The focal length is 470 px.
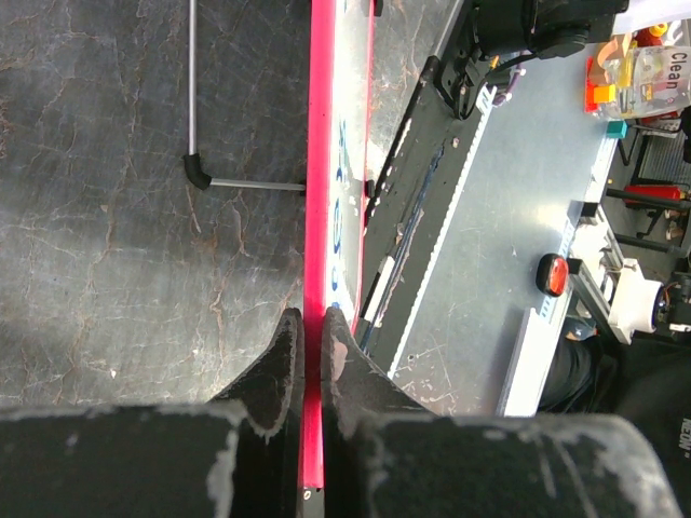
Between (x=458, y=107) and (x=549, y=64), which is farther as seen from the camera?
(x=549, y=64)

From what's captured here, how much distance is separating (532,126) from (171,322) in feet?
1.899

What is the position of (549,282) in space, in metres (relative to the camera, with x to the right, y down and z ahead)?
(0.313, 0.036, 0.738)

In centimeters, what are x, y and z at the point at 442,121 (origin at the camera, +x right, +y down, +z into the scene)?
(10.4, -15.0, 51.4)

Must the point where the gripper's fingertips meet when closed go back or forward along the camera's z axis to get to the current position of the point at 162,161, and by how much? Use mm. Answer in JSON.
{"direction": "forward", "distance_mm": 147}

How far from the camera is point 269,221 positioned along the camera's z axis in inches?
14.35

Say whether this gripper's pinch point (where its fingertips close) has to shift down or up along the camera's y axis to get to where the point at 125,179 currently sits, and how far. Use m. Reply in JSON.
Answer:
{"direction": "up", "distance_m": 0.068}

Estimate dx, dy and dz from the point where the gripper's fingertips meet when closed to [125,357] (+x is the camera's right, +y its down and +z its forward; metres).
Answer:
(-0.133, 0.045, 0.147)

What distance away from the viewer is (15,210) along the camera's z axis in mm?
241

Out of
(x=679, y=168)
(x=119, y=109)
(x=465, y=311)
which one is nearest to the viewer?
(x=119, y=109)

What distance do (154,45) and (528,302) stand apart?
25.45 inches

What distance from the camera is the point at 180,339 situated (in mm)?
322

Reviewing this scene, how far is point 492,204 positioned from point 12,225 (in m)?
0.536

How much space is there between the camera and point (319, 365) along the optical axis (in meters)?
0.098

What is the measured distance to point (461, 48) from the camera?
0.504 metres

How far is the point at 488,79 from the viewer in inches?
22.24

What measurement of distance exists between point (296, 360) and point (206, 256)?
246mm

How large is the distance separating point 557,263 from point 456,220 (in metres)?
0.273

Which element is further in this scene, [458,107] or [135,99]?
[458,107]

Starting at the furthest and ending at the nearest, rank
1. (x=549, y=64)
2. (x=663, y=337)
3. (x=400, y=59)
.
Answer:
1. (x=663, y=337)
2. (x=549, y=64)
3. (x=400, y=59)

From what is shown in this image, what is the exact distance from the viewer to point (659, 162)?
3.751m

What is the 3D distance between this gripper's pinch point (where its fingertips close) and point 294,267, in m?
0.244

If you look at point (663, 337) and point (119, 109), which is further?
point (663, 337)

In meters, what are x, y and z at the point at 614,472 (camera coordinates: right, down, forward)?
(0.019, 0.015, 0.034)

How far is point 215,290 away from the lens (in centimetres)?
33.8

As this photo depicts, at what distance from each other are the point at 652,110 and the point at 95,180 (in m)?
0.913

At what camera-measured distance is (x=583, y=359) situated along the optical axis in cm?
105.7
